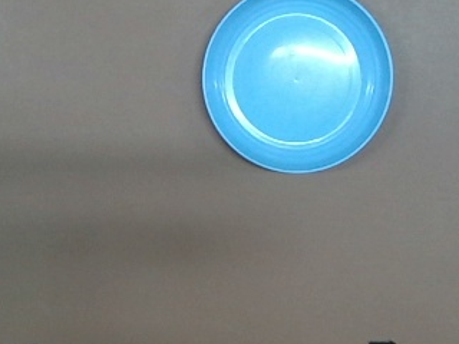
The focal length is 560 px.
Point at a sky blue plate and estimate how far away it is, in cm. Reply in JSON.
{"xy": [299, 60], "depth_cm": 58.9}
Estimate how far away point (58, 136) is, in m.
0.619
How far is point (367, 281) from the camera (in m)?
0.621
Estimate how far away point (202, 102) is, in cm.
60.6
